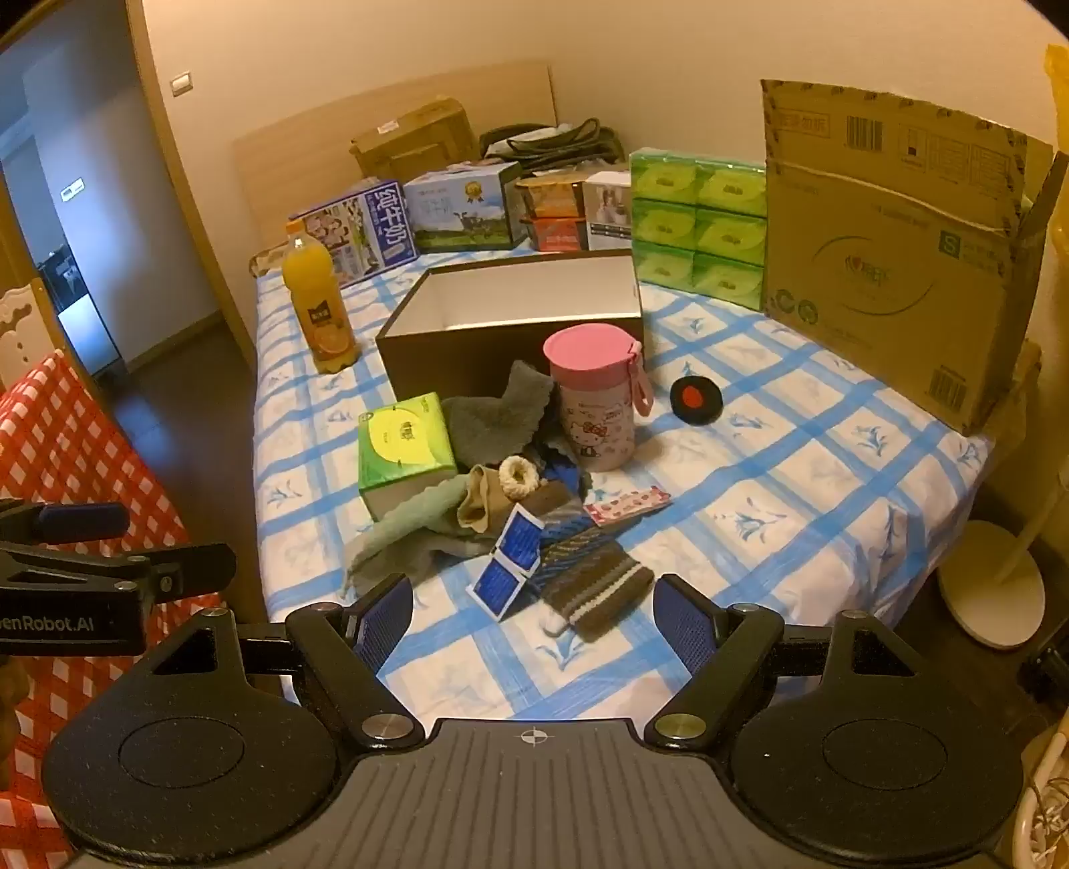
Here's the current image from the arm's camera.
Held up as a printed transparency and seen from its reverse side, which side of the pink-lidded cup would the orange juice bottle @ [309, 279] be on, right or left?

right

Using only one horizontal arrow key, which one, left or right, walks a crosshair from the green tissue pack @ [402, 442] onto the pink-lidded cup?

right

